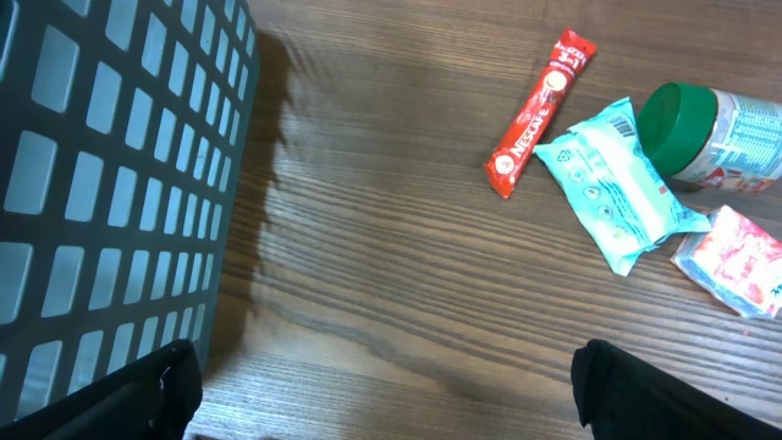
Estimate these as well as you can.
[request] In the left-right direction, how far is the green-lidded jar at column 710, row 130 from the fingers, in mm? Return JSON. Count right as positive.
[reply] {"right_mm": 216}
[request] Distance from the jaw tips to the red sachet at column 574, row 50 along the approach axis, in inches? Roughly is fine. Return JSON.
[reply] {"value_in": 12}
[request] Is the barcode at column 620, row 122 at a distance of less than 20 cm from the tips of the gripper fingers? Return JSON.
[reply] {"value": false}
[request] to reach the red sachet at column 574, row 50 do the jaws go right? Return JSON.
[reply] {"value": true}
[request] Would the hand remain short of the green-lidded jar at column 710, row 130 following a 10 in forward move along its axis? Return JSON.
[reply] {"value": false}
